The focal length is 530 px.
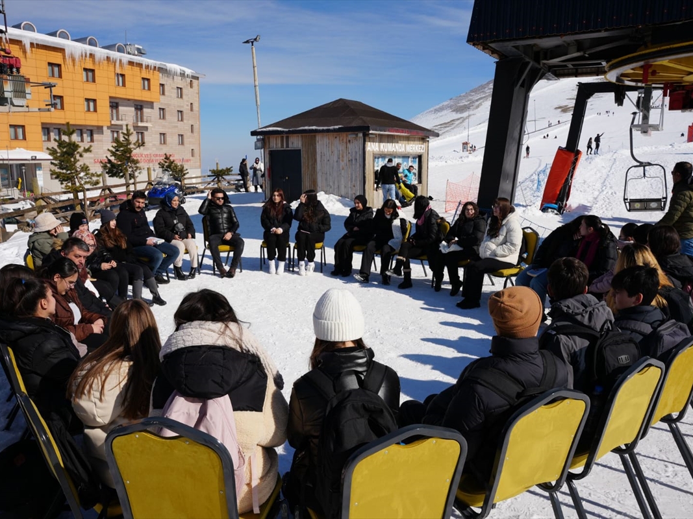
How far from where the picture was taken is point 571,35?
26.4 ft

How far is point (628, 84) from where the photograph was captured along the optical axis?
12.0 m

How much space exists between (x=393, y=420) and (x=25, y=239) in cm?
1240

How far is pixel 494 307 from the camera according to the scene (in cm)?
255

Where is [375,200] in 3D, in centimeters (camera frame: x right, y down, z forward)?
(90, -184, 1656)

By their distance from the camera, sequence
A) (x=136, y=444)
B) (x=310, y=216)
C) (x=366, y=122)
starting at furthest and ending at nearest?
(x=366, y=122), (x=310, y=216), (x=136, y=444)

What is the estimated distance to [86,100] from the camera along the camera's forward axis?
4163 centimetres

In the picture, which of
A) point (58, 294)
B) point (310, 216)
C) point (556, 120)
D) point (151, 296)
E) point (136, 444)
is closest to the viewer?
point (136, 444)

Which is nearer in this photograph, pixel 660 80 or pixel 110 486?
pixel 110 486

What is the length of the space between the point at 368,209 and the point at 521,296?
6.36m

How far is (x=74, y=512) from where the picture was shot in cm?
240

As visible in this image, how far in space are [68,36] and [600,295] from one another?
47.7 m

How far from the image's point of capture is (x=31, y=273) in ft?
13.2

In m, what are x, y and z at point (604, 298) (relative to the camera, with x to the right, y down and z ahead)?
(2.43, 0.36, 5.06)

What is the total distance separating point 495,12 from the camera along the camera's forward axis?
8.49 meters

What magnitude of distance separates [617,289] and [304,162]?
1448 cm

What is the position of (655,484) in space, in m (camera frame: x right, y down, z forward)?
(1.85, 1.35, 3.23)

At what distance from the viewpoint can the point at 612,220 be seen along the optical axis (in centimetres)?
1629

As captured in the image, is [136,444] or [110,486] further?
[110,486]

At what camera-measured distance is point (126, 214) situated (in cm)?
728

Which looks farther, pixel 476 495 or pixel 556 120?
pixel 556 120

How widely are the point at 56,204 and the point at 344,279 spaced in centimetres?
1320

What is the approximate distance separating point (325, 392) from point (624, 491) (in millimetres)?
2111
